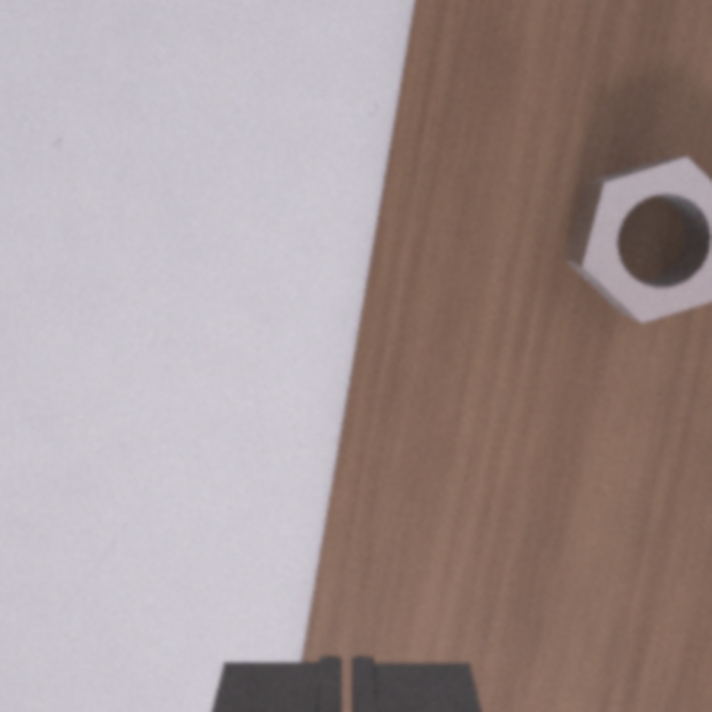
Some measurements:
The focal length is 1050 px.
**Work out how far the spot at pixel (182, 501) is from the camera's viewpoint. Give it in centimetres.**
around 25.6 centimetres

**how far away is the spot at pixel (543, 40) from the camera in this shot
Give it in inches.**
around 9.4 inches

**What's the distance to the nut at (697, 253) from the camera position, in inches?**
around 9.3 inches

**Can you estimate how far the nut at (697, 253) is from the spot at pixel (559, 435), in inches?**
around 2.1 inches

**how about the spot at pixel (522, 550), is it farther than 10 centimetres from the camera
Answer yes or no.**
yes

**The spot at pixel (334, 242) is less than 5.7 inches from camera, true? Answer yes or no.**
no

